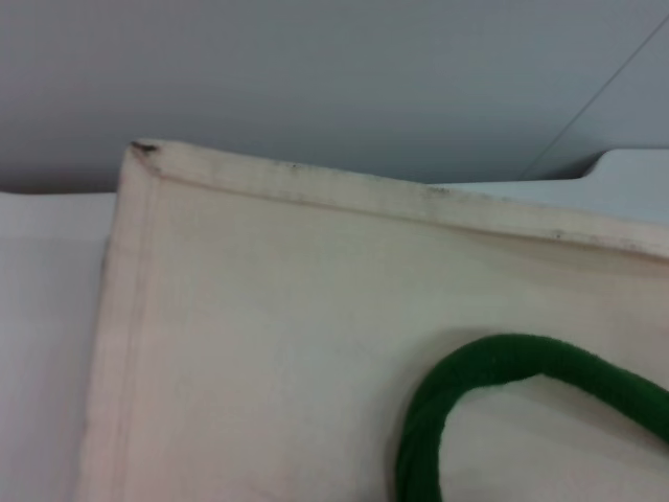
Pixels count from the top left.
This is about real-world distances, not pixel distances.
straight-line distance pixel [428, 53] to pixel [244, 82]: 7.5 cm
straight-line distance pixel [78, 249] to pixel [653, 119]: 29.4 cm
straight-line distance pixel [556, 139] to pixel [46, 289]: 25.9 cm
pixel [428, 53] camera depth: 25.7 cm
pixel [556, 139] or pixel [46, 289] in front: pixel [46, 289]
nearer the camera, pixel [653, 119] or pixel [244, 82]: pixel [244, 82]
